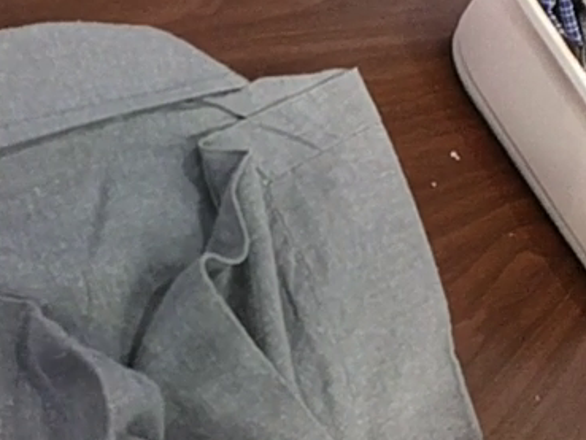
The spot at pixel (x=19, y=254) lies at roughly 13cm from the camera.
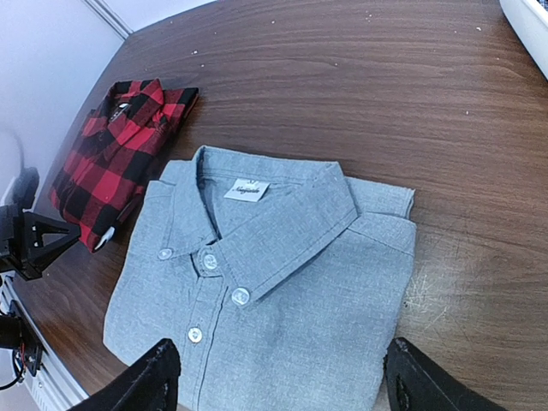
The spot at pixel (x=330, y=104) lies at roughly 27cm from the camera.
